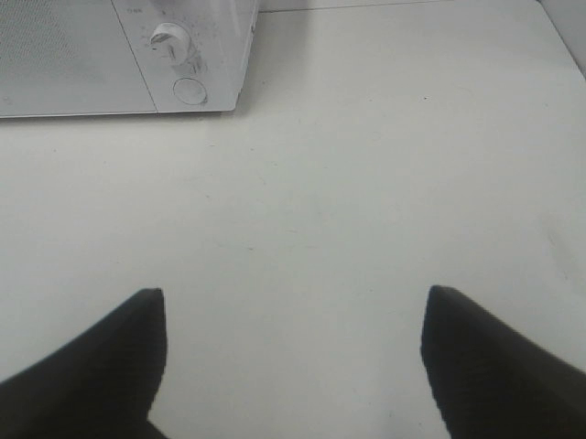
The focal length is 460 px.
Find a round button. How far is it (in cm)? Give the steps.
Position in the image: (189, 91)
Edge pixels: (174, 91), (206, 91)
Apparent span = 206 - 174 = 32 px
Real span ≈ 3.6 cm
Depth = focal length × real span / apparent span = 460 × 3.6 / 32 = 51.8 cm
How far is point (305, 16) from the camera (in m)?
0.678
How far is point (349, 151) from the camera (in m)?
0.490
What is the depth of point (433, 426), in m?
0.312
